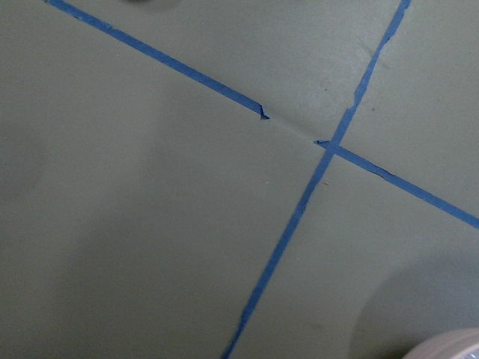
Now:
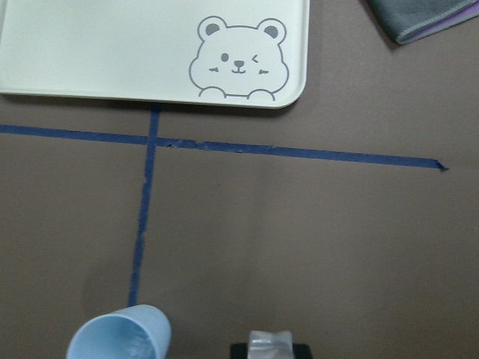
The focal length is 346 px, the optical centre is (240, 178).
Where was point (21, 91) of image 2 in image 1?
out of view
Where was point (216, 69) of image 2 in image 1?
out of view
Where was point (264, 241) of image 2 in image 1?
[60, 112]
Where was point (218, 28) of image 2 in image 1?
out of view
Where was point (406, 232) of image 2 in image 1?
[201, 158]
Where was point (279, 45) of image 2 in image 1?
out of view
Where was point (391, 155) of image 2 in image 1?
[220, 82]
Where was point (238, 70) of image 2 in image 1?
out of view
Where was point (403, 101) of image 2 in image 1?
[257, 37]
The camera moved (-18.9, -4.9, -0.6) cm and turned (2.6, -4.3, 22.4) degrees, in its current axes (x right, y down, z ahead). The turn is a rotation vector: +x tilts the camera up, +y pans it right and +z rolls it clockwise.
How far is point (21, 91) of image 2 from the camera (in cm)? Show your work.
Same point in image 1: out of view, so can't triangulate
Depth by eye ≈ 39.3 cm
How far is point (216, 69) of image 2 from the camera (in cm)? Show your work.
Same point in image 1: out of view, so can't triangulate
Depth by eye ≈ 39.4 cm
